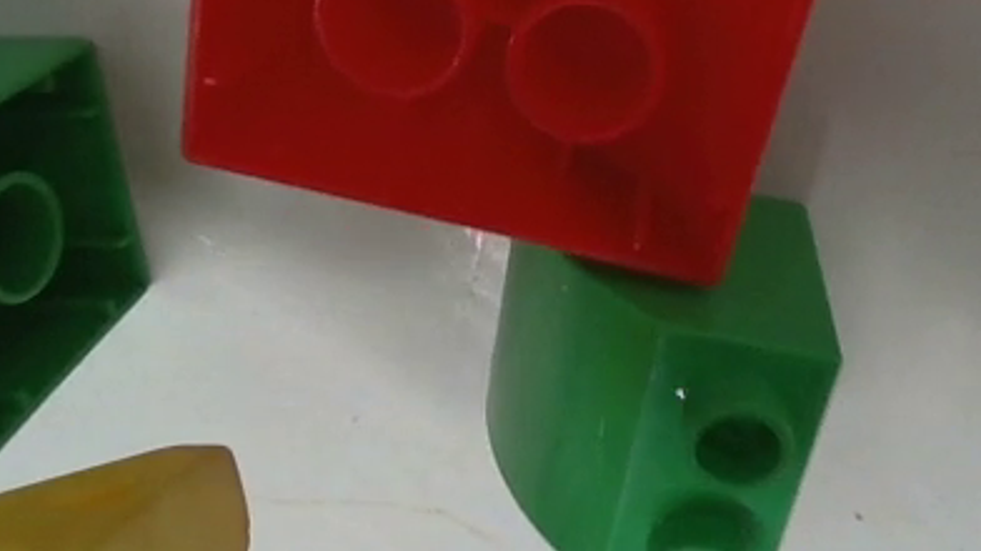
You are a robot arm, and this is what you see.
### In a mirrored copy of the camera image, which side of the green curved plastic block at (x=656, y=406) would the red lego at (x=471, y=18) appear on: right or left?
Right.

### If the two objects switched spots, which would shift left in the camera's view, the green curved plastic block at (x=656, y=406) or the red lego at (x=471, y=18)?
The green curved plastic block.

